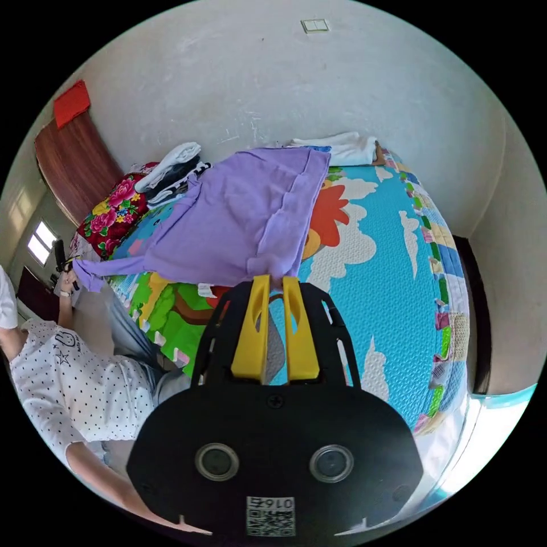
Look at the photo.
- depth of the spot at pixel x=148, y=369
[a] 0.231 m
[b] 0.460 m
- b
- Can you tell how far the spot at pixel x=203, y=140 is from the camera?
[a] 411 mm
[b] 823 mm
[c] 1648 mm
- b
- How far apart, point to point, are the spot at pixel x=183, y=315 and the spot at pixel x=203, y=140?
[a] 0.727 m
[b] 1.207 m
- b
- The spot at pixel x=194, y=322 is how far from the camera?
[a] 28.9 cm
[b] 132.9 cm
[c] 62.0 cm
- a
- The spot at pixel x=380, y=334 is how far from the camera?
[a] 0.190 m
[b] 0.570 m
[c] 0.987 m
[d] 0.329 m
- a
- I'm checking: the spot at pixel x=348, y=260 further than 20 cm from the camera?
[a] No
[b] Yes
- b
